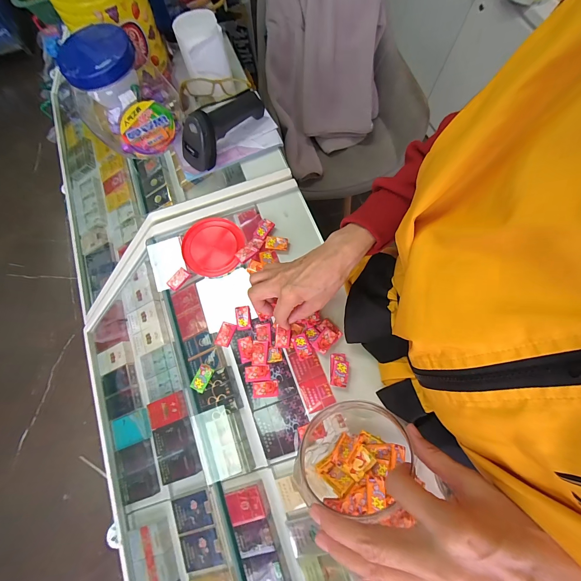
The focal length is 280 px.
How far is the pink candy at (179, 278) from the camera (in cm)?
44.5
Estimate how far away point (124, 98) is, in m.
0.386
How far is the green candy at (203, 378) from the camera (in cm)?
40.0
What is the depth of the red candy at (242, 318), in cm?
42.8
